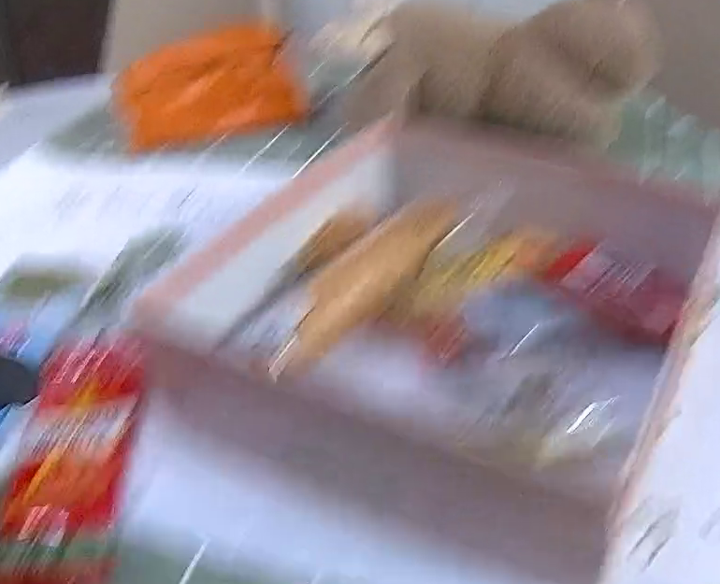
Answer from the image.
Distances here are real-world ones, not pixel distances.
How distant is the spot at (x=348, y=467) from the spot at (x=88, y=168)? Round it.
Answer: approx 17 inches
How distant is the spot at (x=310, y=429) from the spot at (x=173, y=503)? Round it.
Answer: approx 3 inches
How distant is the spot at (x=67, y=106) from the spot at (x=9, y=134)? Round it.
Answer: approx 3 inches
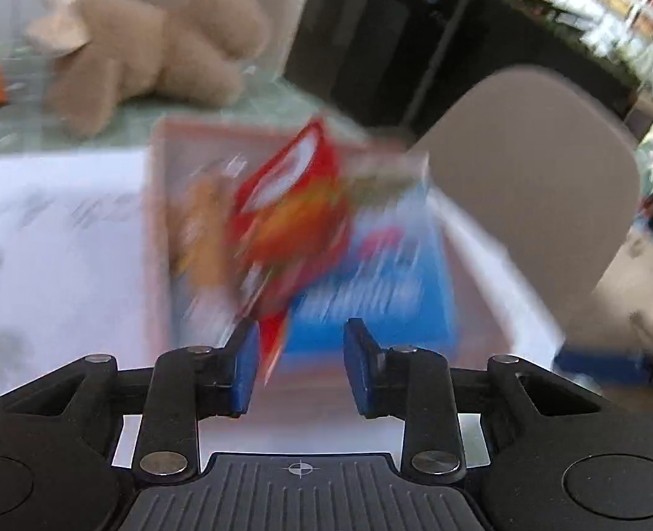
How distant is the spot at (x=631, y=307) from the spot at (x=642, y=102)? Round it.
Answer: approx 42 inches
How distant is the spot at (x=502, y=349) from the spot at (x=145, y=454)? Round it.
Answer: approx 9 inches
